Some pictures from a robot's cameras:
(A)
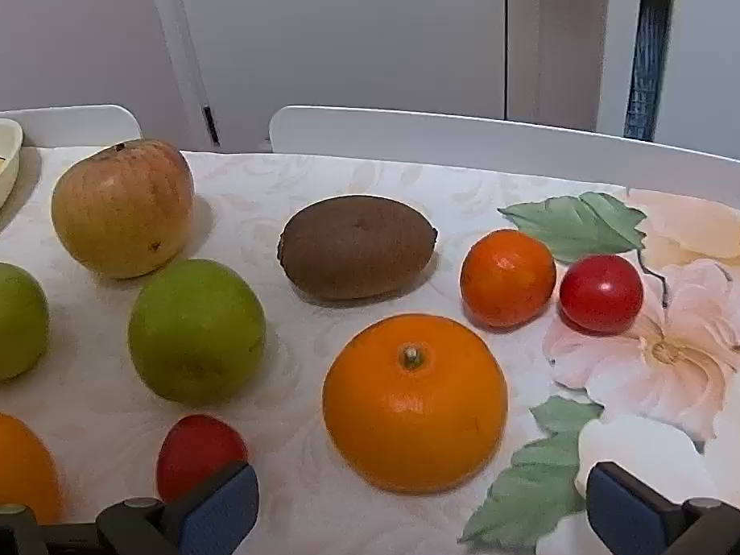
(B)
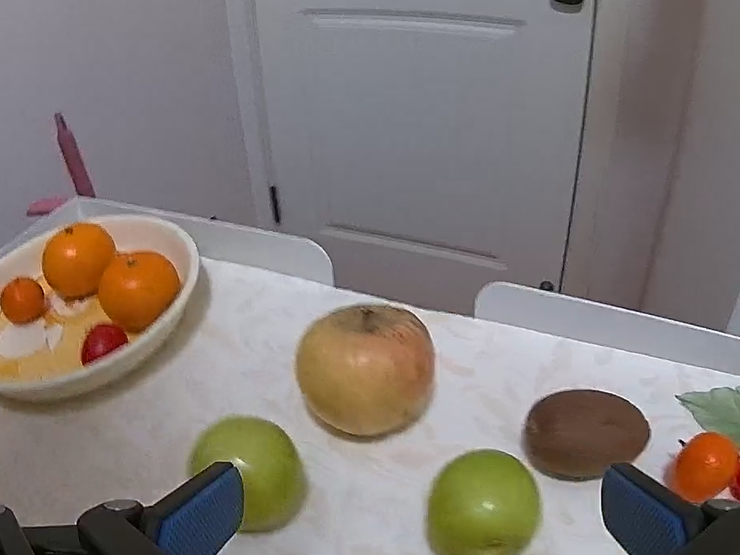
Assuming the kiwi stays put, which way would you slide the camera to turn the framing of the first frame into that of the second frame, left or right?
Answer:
left
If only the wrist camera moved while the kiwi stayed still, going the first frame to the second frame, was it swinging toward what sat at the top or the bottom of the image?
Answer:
the top
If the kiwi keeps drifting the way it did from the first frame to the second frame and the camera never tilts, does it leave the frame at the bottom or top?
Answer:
bottom
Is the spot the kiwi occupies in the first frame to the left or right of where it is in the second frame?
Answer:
left
